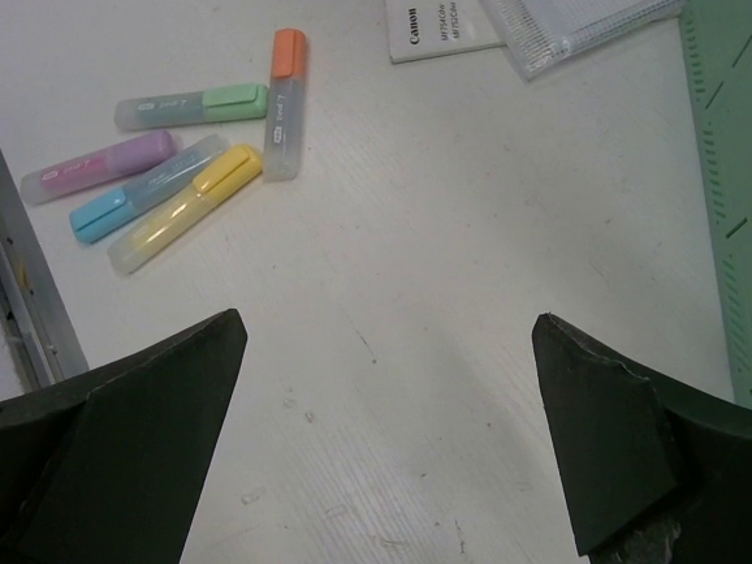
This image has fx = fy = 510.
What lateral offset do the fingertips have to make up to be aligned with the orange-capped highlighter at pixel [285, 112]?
Left by 0.079m.
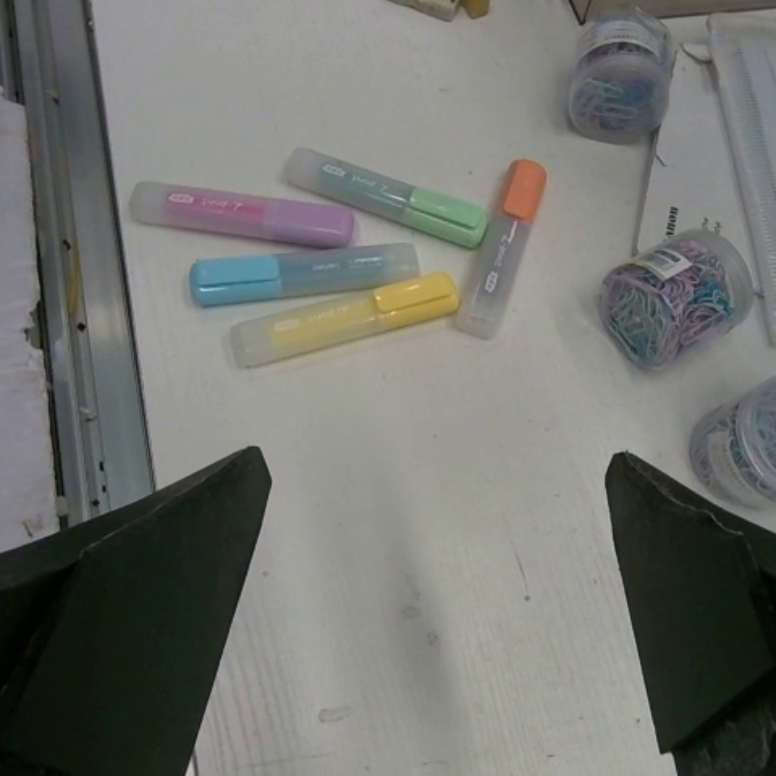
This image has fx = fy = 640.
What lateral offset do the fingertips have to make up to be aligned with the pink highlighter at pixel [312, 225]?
Left by 0.075m.
